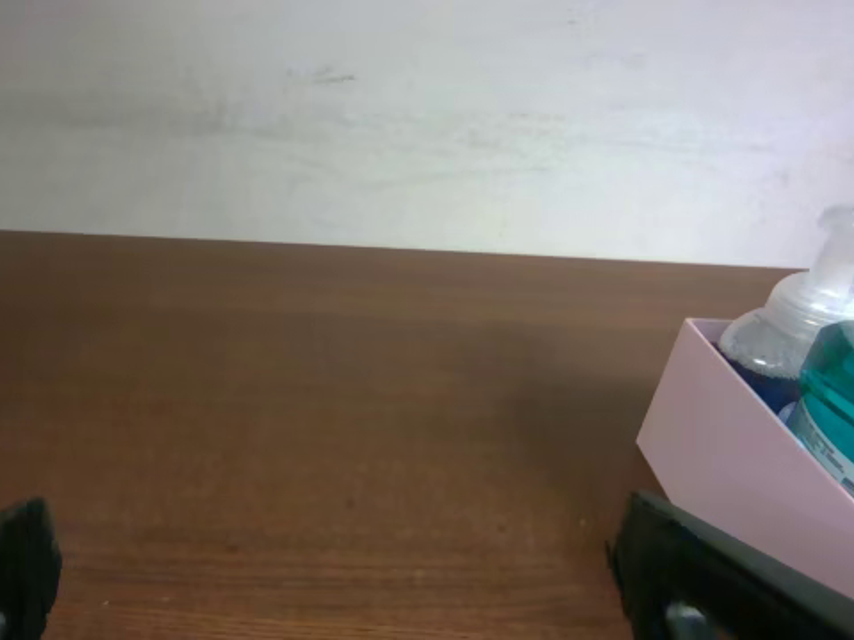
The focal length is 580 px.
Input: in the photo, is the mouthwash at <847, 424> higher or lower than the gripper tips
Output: The mouthwash at <847, 424> is higher in the photo.
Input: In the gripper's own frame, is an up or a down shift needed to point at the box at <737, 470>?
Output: For pointing at the box at <737, 470>, the required vertical shift in the gripper's own frame is down.
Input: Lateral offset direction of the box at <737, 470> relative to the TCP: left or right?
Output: Looks like right.
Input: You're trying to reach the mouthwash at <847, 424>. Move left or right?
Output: Looks like right.
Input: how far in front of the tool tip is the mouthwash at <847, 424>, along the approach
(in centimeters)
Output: Estimated 10.7 cm.
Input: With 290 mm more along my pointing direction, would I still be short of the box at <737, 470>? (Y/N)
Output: N
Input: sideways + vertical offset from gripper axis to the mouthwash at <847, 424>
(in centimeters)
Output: Move 19.1 cm to the right and 5.8 cm down.
